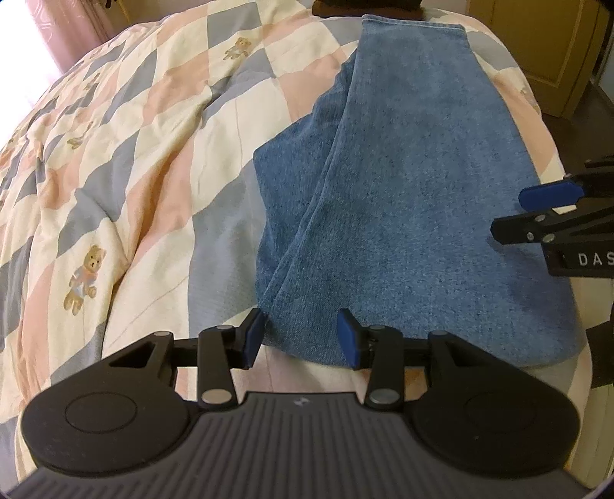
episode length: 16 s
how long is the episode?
16 s

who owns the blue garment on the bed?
can't tell from the photo

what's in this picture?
A folded blue garment lies on patterned bedding, with black gripper parts at the bottom and right of the view.

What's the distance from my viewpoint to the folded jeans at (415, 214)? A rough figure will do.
About 8 in

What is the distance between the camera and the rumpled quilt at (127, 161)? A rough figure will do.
About 13 in

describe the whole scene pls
A blue garment is folded on bedding with wavy peach, grey and cream bands and small teddy bears. Black gripper parts come in from the bottom and right edges. There's something dark brown at the top and pink fabric in the upper left corner.

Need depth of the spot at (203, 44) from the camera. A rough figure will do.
About 18 in

